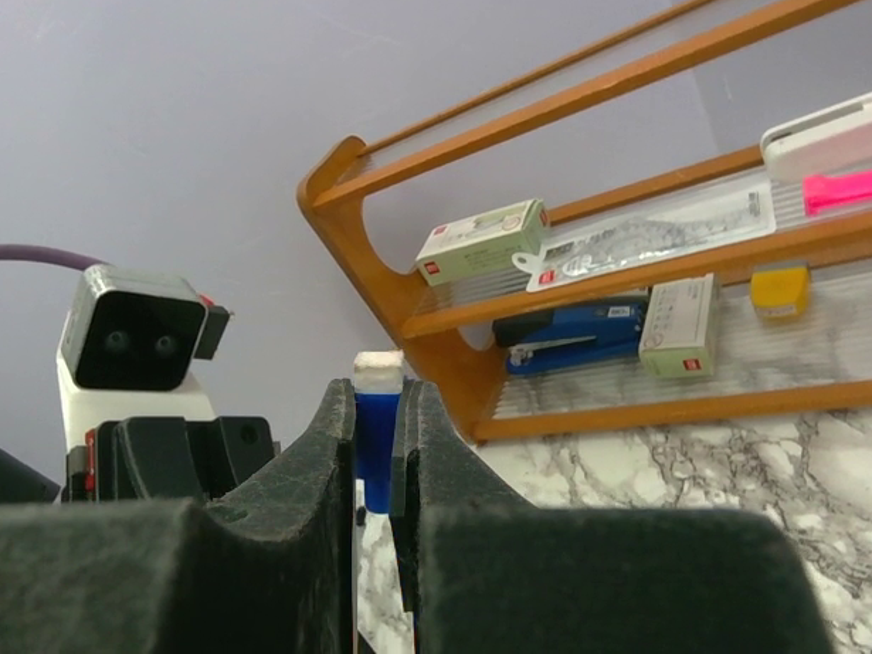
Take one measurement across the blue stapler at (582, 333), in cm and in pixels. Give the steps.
Real span ≈ 14.5 cm
Edge pixels: (506, 348), (643, 322)
Apparent span = √((643 − 506)² + (348 − 322)²) = 139 px
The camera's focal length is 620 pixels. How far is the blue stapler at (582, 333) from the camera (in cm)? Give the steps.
Distance from the camera = focal length × real span / apparent span = 620 × 14.5 / 139 = 64.7 cm
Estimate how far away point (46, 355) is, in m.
0.568
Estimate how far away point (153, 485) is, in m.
0.179
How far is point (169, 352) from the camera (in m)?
0.237
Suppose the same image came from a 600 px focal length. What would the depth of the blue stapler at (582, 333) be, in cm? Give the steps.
Distance from the camera = focal length × real span / apparent span = 600 × 14.5 / 139 = 62.6 cm
